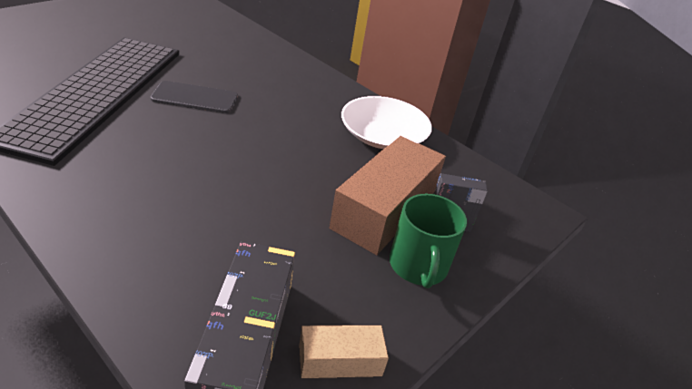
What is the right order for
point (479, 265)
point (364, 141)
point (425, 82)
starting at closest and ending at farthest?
point (479, 265) → point (364, 141) → point (425, 82)

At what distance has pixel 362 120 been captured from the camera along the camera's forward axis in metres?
1.053

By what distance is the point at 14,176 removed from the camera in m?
0.803

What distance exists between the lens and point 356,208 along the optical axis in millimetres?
761

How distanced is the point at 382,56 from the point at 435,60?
0.851 ft

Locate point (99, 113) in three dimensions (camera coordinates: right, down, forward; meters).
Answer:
(-0.432, -0.142, 0.933)

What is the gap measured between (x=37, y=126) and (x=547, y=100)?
1736mm

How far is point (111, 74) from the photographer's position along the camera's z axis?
1.033 metres

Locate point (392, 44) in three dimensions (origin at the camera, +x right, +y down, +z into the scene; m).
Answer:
(0.186, -0.593, 2.130)

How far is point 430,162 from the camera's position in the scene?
85.1cm

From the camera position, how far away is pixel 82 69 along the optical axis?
1033 millimetres

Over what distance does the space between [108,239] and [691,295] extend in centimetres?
202.2

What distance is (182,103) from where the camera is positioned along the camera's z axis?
39.69 inches

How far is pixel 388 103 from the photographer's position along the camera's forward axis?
1077 millimetres

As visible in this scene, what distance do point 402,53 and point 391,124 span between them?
1138mm

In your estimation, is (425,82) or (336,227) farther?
(425,82)

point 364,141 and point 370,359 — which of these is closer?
point 370,359
